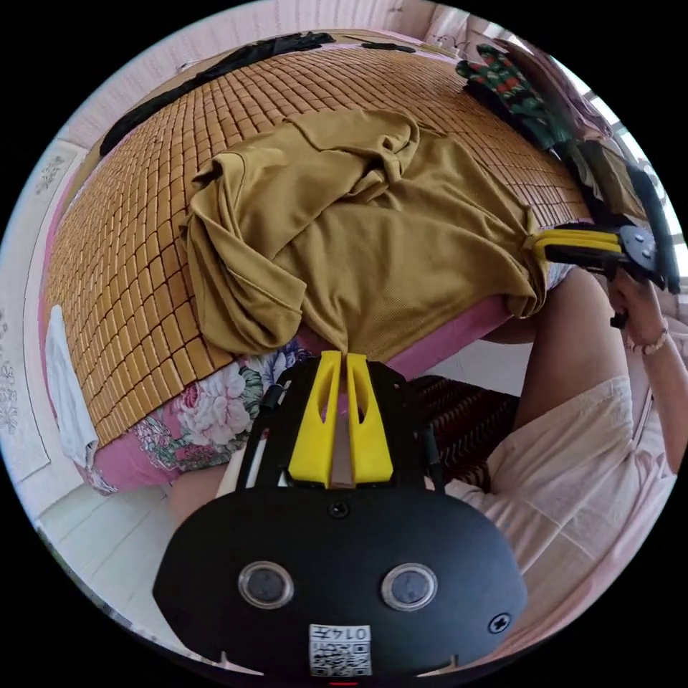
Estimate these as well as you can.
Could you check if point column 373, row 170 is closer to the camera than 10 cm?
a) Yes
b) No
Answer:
b) No
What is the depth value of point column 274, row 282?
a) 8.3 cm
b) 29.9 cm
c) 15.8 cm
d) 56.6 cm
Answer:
c) 15.8 cm
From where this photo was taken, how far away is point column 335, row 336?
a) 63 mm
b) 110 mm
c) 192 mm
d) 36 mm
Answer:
c) 192 mm
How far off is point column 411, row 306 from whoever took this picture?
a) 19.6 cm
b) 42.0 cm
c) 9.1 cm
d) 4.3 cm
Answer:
a) 19.6 cm
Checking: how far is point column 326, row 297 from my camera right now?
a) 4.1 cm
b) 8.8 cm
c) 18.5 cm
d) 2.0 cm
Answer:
c) 18.5 cm
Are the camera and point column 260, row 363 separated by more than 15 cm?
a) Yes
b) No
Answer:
a) Yes
